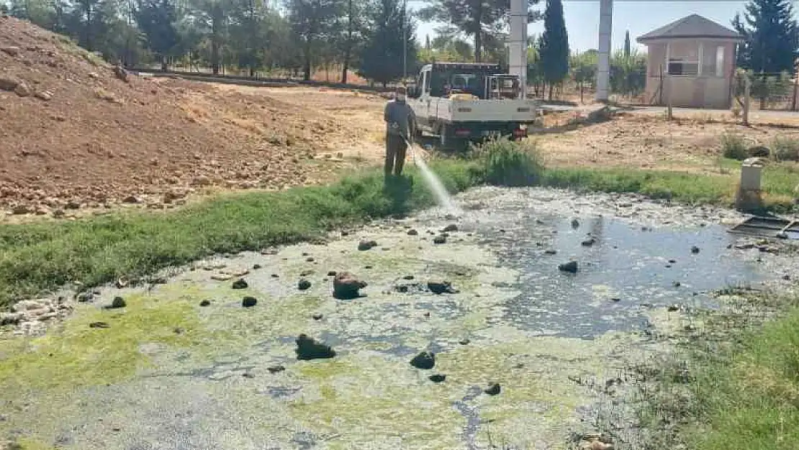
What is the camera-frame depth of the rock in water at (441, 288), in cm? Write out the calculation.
Opposite edges: (428, 289), (454, 289)
Real span across the line of sight ≈ 27.4 cm
Span in the image = 454 − 428 = 26 px
Focal length ≈ 780 px
Depth = focal length × real span ÷ span in the image = 780 × 27.4 ÷ 26 = 822.0 cm
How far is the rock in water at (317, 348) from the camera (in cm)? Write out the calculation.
Opposite edges: (295, 351), (335, 351)
Real span across the line of sight ≈ 31.0 cm
Span in the image = 335 − 295 = 40 px
Depth = focal length × real span ÷ span in the image = 780 × 31.0 ÷ 40 = 604.5 cm
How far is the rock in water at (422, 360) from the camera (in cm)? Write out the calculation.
Opposite edges: (410, 361), (435, 361)
Real span across the line of sight ≈ 19.1 cm
Span in the image = 435 − 410 = 25 px
Depth = focal length × real span ÷ span in the image = 780 × 19.1 ÷ 25 = 595.9 cm
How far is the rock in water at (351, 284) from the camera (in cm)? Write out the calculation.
Opposite edges: (333, 285), (366, 285)
Real span across the line of sight ≈ 33.6 cm
Span in the image = 366 − 333 = 33 px
Depth = focal length × real span ÷ span in the image = 780 × 33.6 ÷ 33 = 794.2 cm
